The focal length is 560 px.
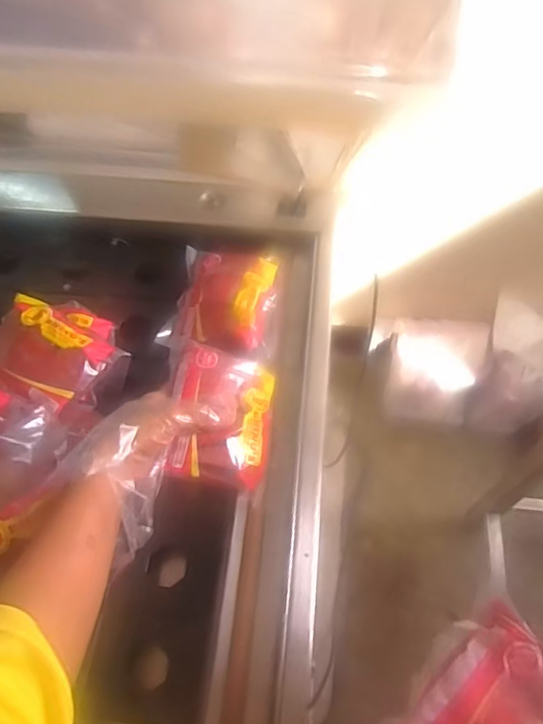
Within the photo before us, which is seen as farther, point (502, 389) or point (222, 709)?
point (502, 389)

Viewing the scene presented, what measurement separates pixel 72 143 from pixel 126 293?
0.20 metres

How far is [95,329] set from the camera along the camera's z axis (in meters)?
0.62

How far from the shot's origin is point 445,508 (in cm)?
139.4

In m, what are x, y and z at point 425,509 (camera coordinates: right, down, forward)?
(0.389, 0.373, 1.405)

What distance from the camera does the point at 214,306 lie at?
0.63m

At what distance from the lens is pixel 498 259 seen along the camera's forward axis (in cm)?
121.5

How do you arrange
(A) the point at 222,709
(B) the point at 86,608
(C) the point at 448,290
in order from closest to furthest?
(B) the point at 86,608
(A) the point at 222,709
(C) the point at 448,290

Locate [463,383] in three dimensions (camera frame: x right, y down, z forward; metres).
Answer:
(0.468, 0.051, 1.355)

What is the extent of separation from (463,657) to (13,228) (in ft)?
2.34

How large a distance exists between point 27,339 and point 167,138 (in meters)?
0.31

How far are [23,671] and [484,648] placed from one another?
0.28m

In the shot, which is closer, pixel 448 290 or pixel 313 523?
pixel 313 523

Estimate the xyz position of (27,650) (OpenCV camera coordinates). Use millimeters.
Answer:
(-153, 181, 348)

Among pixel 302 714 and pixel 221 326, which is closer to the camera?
pixel 302 714

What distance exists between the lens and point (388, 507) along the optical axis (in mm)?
1420

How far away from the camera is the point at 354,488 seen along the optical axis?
4.670 ft

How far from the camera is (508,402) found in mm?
1322

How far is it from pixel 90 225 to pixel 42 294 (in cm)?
11.8

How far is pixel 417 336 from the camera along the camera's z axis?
4.498ft

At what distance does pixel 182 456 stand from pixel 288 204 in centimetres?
35.9

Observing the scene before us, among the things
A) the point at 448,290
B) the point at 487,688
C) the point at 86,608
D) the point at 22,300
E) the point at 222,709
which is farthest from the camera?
the point at 448,290

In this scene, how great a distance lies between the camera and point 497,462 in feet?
4.45
